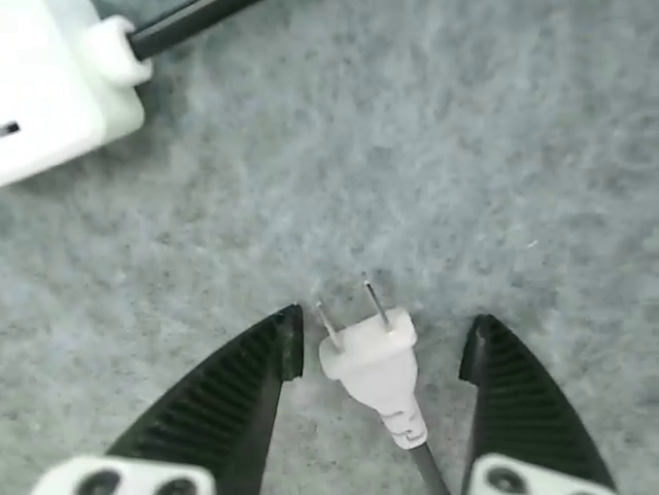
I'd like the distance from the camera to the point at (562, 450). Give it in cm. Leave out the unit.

8.1

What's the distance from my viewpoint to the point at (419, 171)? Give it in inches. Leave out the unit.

4.2

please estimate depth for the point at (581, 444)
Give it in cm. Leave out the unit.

8.3

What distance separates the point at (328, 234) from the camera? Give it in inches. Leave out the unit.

4.5

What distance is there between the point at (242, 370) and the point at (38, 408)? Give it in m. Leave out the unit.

0.098

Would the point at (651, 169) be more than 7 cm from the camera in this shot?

yes

